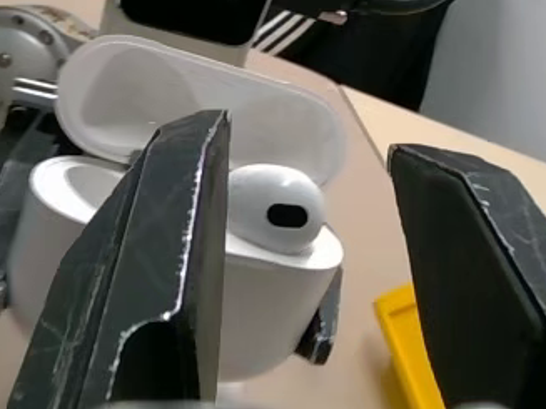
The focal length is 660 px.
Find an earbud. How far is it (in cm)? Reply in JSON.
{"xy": [276, 202], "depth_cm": 11.8}
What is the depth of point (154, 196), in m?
0.070
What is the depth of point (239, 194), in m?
0.120
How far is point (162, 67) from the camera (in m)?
0.131
